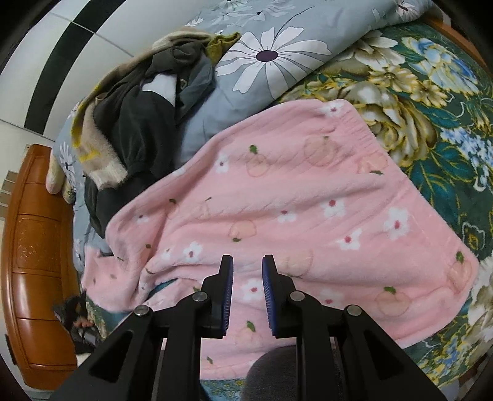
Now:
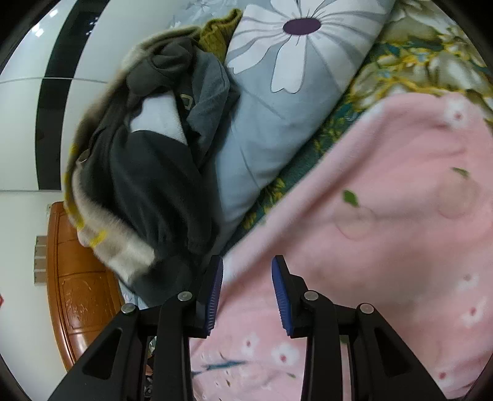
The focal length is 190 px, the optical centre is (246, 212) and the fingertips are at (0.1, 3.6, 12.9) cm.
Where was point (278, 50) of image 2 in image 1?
[245, 67]
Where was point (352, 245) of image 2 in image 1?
[253, 180]
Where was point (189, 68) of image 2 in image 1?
[192, 64]
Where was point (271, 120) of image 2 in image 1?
[225, 105]
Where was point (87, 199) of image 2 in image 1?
[93, 124]
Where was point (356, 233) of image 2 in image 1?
[257, 172]
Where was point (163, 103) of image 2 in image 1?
[168, 80]
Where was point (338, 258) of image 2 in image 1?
[242, 187]
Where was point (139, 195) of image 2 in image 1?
[135, 127]
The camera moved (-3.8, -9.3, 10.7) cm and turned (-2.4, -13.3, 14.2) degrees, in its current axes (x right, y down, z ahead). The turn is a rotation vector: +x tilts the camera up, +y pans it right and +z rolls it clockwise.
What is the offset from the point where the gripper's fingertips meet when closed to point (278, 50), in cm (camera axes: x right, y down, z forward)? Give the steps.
Same point in image 1: (245, 67)
Lens distortion: too large to triangulate
Estimated depth ≈ 14.1 cm
Right of the camera ≈ 3.3 cm
Down from the camera ≈ -16.7 cm
Offset = (right, down, depth) − fingertips = (3.3, -16.7, 14.1) − (0.1, 3.6, 12.9) = (3.2, -20.3, 1.2) cm
Would closing now pinch that exact spot? no
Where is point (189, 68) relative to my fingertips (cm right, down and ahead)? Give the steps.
Same point in image 1: (192, 64)
Lens distortion: too large to triangulate
Estimated depth ≈ 18.0 cm
Right of the camera ≈ -7.2 cm
Down from the camera ≈ -18.0 cm
Offset = (right, down, depth) − fingertips = (-7.2, -18.0, 18.0) − (0.1, 3.6, 12.9) = (-7.3, -21.6, 5.1) cm
Would closing now pinch that exact spot? no
